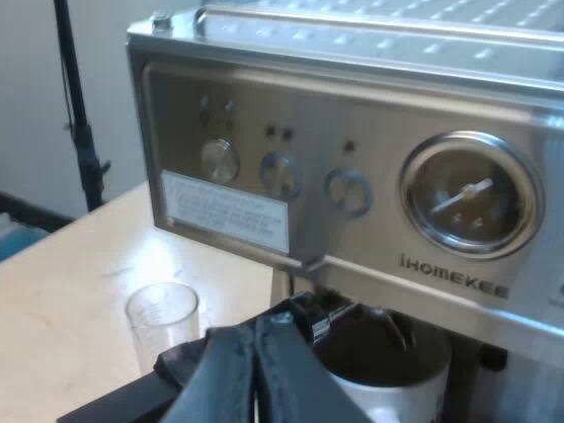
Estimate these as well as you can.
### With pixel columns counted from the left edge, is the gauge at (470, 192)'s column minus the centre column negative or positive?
Positive.

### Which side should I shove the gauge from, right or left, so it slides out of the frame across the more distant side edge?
Right.

